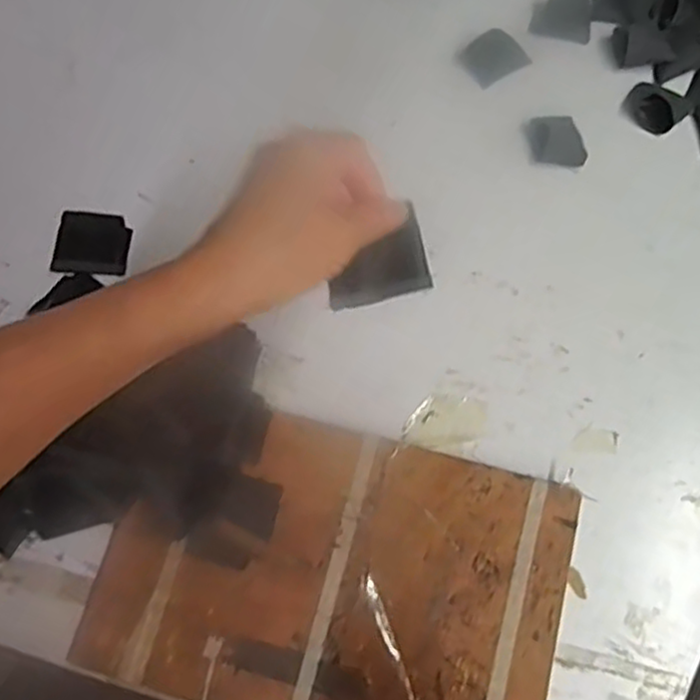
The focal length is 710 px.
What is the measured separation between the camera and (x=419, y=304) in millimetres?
495

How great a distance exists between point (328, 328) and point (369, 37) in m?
0.25

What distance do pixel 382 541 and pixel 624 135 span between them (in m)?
0.35

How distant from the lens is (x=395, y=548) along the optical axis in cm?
43.4

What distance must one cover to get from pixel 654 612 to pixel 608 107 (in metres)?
0.36

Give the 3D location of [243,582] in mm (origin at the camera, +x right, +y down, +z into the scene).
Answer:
(-64, 141, 432)

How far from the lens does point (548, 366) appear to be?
478 mm

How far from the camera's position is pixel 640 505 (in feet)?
1.47

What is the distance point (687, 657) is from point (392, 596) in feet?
0.58

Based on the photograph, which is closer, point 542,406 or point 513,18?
point 542,406

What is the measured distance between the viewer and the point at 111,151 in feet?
1.78

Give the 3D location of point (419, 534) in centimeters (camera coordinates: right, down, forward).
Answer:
(4.2, 11.3, 43.5)

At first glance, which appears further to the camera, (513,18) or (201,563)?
(513,18)

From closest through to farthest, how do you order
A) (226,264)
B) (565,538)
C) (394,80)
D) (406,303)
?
(226,264), (565,538), (406,303), (394,80)

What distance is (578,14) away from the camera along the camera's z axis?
555 millimetres

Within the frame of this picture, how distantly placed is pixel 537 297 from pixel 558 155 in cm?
11.5

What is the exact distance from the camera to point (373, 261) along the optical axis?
361 mm

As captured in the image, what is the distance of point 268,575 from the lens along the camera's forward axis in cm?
43.3

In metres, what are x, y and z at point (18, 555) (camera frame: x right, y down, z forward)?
(-0.211, 0.131, 0.455)

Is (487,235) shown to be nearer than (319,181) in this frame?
No

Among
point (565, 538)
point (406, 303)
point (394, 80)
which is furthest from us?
point (394, 80)

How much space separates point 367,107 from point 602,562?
366 mm

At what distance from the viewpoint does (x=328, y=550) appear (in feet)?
1.43
